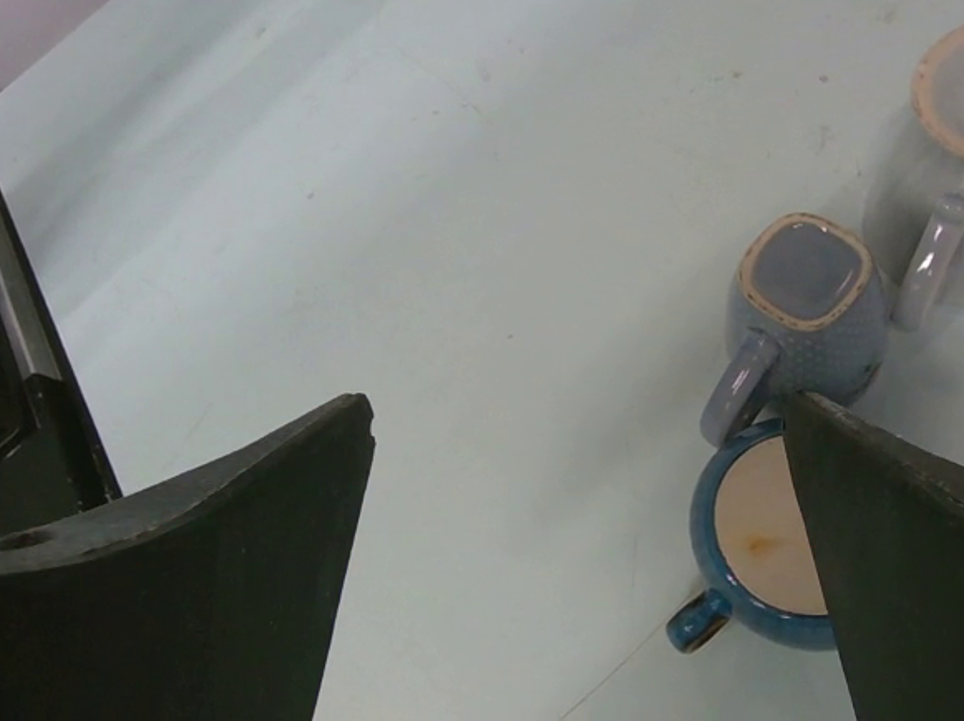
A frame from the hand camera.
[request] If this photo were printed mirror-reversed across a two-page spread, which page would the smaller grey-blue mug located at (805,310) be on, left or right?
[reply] Left.
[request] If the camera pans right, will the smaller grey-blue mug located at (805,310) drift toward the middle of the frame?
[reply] Yes.
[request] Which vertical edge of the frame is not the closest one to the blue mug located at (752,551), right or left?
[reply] Left.
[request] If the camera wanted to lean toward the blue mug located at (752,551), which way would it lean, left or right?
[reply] Right.
